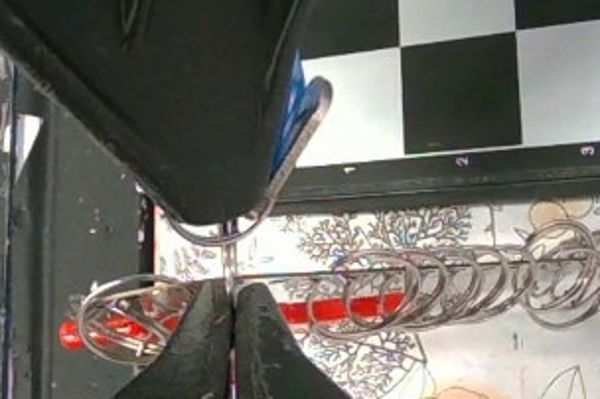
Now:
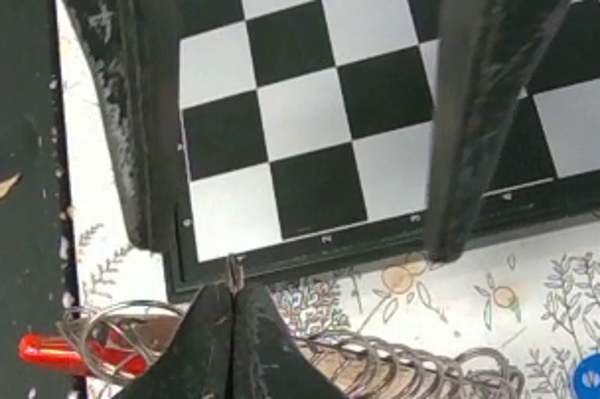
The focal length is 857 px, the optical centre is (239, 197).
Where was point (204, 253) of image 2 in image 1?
[304, 158]
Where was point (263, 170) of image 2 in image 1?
[392, 58]
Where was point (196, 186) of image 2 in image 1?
[304, 68]
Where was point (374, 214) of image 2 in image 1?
[530, 137]
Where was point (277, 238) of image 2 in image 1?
[398, 150]
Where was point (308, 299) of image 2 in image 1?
[430, 227]
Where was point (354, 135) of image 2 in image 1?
[519, 23]
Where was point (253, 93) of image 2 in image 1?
out of view
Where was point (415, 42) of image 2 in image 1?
out of view
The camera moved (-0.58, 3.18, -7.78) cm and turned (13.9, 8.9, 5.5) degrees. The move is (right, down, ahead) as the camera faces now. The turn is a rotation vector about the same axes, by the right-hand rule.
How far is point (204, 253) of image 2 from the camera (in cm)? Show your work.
Match in image 1: (304, 158)
Lens distortion: small
Without the rotation = (304, 158) rotated by (-13.9, -8.9, -5.5) degrees = (176, 369)
Shift in y = 369 - 253 = 116 px
Pixels from centre = 369 - 197 = 172 px
Depth = (focal length × move down - pixels from centre × move ahead) / shift = (857 × 3.18 - 172 × (-7.78)) / 116 = (2725.26 - (-1338.16)) / 116 = 4063.42 / 116 = 35.0 cm
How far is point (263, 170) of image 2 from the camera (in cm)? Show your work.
Match in image 1: (392, 58)
Lens distortion: small
Without the rotation = (392, 58) rotated by (-13.9, -8.9, -5.5) degrees = (252, 261)
Shift in y = 261 - 170 = 91 px
Pixels from centre = 261 - 197 = 64 px
Depth = (focal length × move down - pixels from centre × move ahead) / shift = (857 × 3.18 - 64 × (-7.78)) / 91 = (2725.26 - (-497.92)) / 91 = 3223.18 / 91 = 35.4 cm
